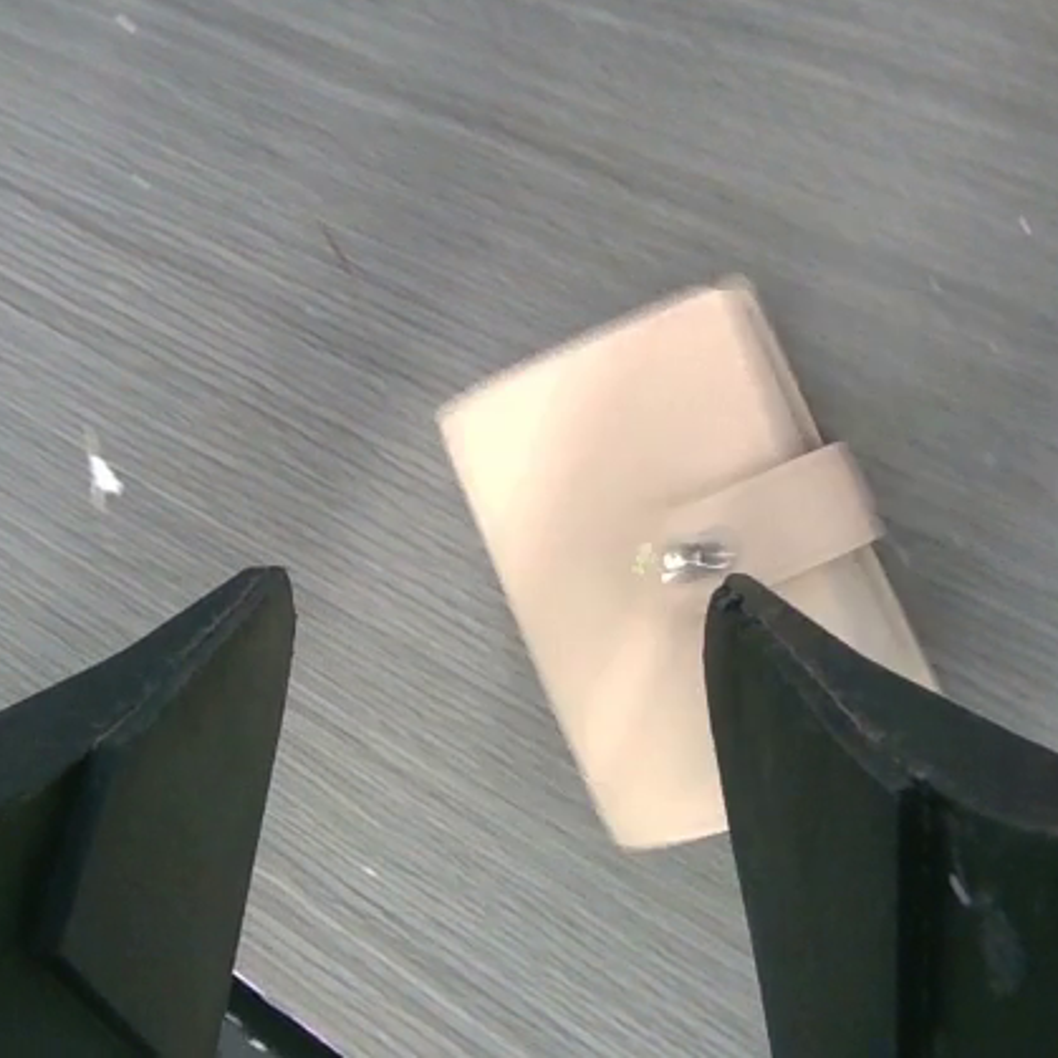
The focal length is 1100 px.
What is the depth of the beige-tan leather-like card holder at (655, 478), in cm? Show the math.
Real span ≈ 7.9 cm
Edge pixels: (524, 638), (863, 493)
Apparent span = √((863 - 524)² + (638 - 493)²) = 369 px
Depth = focal length × real span / apparent span = 1100 × 7.9 / 369 = 23.6 cm
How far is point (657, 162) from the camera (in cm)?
25.2
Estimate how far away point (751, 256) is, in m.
0.245
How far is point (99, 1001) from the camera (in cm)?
8.2
